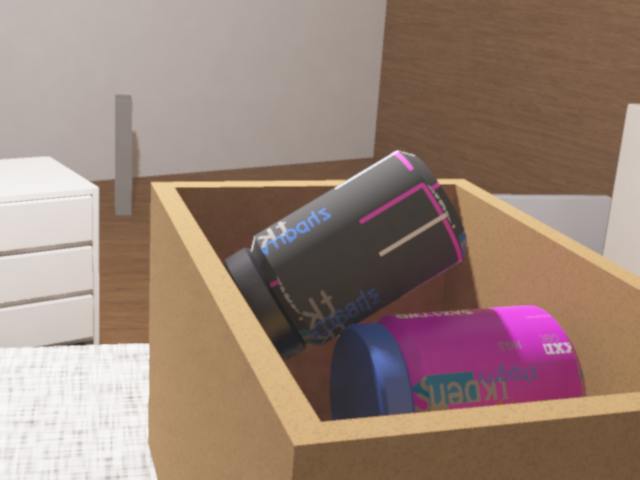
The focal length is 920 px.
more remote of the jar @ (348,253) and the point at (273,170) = the point at (273,170)
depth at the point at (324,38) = 428 cm
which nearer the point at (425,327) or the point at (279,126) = the point at (425,327)
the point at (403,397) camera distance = 39 cm
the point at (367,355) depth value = 41 cm
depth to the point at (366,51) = 444 cm
